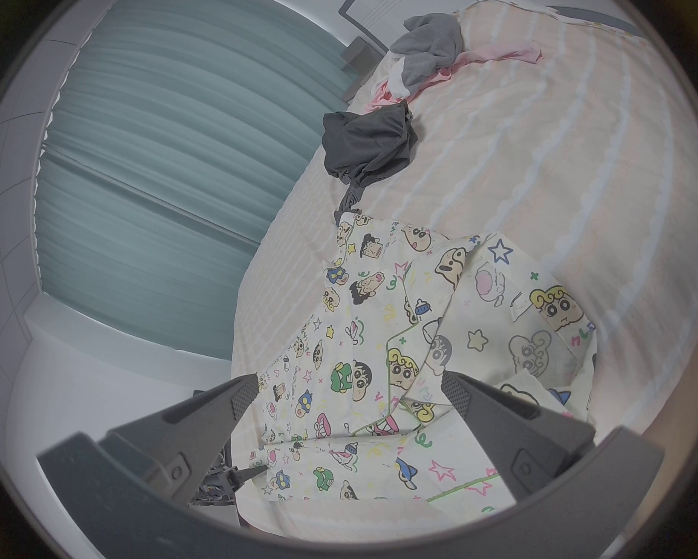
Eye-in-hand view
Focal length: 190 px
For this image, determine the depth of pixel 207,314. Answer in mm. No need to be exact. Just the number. 1691
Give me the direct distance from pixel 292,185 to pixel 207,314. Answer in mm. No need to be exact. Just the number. 1514
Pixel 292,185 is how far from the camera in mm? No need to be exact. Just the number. 1366
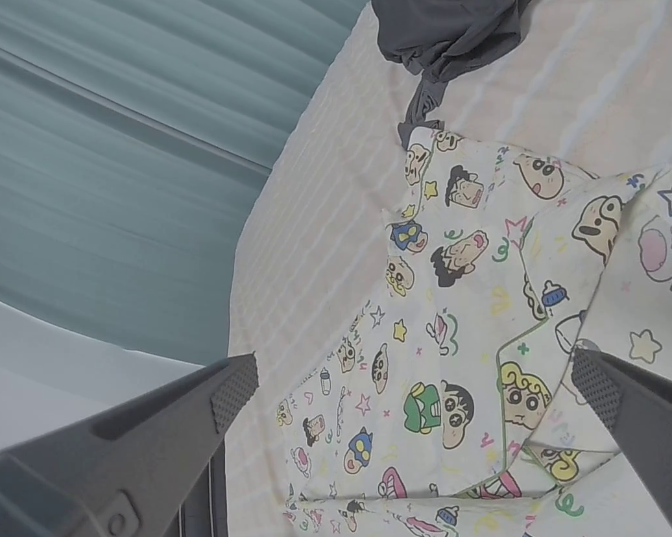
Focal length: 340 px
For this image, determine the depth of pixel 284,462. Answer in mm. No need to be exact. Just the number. 555
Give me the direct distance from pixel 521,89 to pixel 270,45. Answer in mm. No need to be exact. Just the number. 1326
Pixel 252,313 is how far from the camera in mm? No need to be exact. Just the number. 977
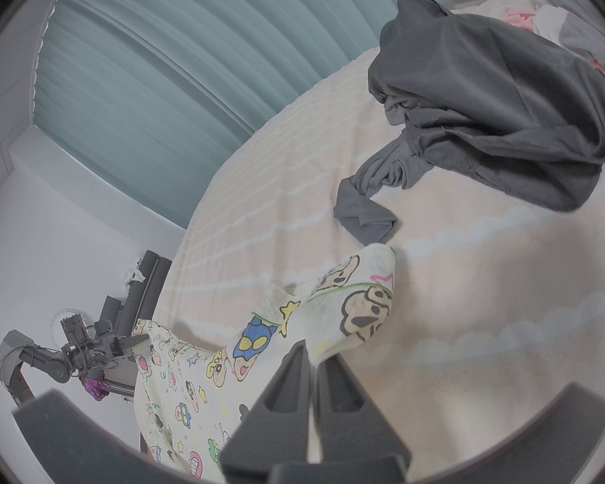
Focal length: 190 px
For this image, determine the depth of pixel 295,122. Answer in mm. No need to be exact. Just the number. 534
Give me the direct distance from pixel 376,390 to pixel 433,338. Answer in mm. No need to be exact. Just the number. 50
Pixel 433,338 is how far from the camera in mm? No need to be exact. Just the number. 94
